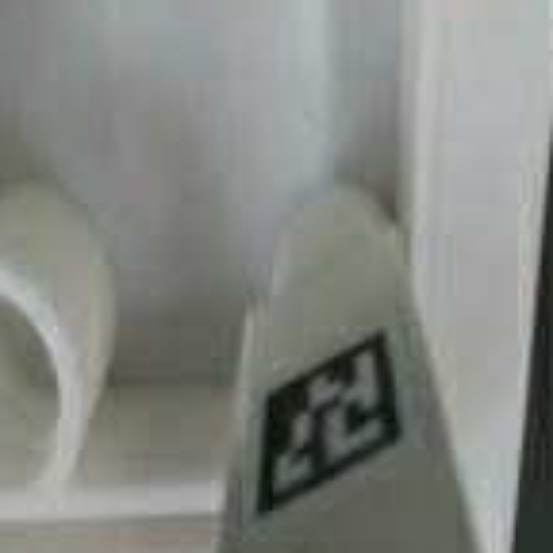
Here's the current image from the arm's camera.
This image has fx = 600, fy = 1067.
The camera is separated from the spot at pixel x=520, y=144 by 107 millimeters.
The camera is separated from the spot at pixel x=435, y=21 by 104 millimeters.
The camera is separated from the spot at pixel x=439, y=524 by 74 millimeters.
The camera is separated from the spot at pixel x=124, y=359 by 151 millimeters.
The camera is separated from the spot at pixel x=251, y=144 by 139 millimeters.
